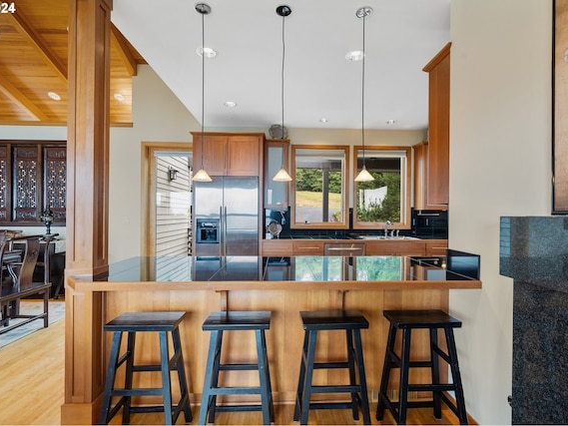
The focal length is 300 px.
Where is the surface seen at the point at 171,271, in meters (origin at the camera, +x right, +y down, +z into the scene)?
(-0.71, 0.37, 1.91)

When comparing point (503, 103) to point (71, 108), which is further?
point (71, 108)

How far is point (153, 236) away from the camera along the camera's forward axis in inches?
198

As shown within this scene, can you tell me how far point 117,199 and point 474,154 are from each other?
4.91m

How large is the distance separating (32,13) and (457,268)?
16.5 feet

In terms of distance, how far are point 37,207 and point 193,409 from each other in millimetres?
4677

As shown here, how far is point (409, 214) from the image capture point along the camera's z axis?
490 centimetres

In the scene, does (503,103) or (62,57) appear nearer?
(503,103)

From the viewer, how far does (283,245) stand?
13.9 ft

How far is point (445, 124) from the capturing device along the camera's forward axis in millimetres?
2105

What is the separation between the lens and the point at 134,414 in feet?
6.34

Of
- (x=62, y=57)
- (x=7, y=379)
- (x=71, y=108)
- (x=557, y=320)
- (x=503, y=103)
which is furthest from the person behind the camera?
(x=62, y=57)

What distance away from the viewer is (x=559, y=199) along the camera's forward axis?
3.76 ft

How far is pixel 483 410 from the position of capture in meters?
1.67

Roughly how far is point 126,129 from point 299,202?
302cm

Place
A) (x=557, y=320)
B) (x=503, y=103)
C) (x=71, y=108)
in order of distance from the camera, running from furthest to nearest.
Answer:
(x=71, y=108)
(x=503, y=103)
(x=557, y=320)

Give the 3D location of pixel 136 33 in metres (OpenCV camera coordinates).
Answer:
(-1.17, -1.42, 2.40)

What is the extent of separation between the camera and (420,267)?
2060 mm

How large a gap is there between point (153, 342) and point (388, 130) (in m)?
4.47

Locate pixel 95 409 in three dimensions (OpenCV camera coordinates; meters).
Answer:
(-1.13, 1.18, 1.83)

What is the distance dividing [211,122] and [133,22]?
7.65ft

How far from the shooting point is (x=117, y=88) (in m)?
5.03

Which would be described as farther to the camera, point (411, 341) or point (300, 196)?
point (300, 196)
